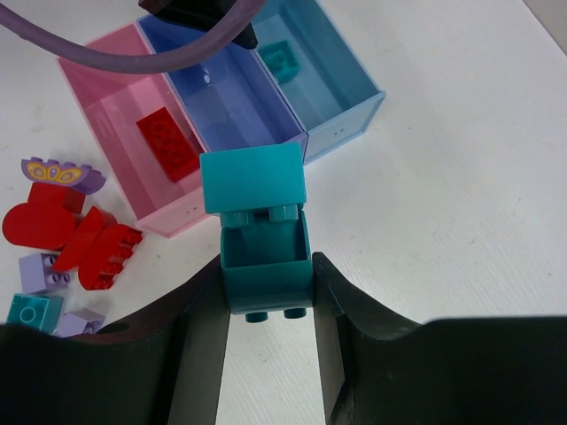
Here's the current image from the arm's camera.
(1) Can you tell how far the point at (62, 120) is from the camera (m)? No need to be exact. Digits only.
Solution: 0.36
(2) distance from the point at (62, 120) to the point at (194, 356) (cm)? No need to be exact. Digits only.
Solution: 37
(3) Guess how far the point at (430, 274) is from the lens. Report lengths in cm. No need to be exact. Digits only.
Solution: 33
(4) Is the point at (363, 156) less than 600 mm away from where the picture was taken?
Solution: Yep
